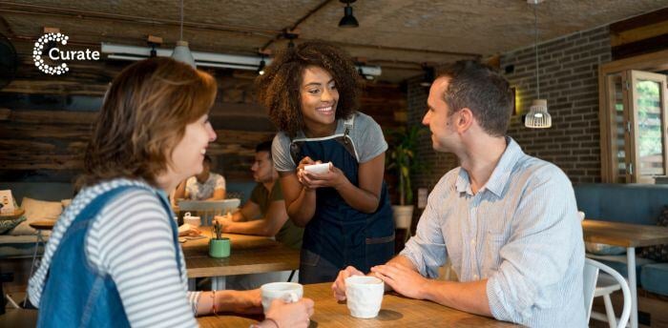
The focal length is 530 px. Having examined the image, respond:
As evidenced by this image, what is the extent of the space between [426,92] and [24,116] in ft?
19.3

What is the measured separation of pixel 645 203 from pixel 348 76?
12.8 ft

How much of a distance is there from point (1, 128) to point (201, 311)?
6.91 m

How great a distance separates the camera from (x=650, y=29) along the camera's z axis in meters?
5.48

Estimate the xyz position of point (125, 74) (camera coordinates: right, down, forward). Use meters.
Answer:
(-0.38, -0.16, 0.97)

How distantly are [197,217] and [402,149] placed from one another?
5.63 metres

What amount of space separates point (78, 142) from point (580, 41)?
6573mm

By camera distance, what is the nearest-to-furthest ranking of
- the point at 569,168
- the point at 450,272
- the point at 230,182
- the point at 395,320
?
the point at 395,320
the point at 450,272
the point at 569,168
the point at 230,182

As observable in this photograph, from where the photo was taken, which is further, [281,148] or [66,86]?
[66,86]

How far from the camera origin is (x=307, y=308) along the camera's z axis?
120 centimetres

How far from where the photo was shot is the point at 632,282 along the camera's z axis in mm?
3395

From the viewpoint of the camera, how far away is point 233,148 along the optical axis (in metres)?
8.05

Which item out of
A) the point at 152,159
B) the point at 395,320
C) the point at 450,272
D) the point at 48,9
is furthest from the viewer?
the point at 48,9

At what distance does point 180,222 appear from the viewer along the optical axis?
4.59 metres

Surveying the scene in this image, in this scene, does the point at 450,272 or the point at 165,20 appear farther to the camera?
the point at 165,20

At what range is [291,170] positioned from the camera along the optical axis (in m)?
2.34

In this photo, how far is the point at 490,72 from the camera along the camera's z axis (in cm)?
167

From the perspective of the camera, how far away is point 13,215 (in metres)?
4.69

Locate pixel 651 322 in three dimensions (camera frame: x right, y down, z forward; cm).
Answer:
(242, 121, 407)

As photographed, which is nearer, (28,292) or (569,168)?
(28,292)

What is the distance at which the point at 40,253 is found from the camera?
5977mm

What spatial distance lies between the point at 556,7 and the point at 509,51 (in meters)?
1.99

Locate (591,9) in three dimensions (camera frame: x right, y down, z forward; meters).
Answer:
(2.57, -1.55, 5.32)
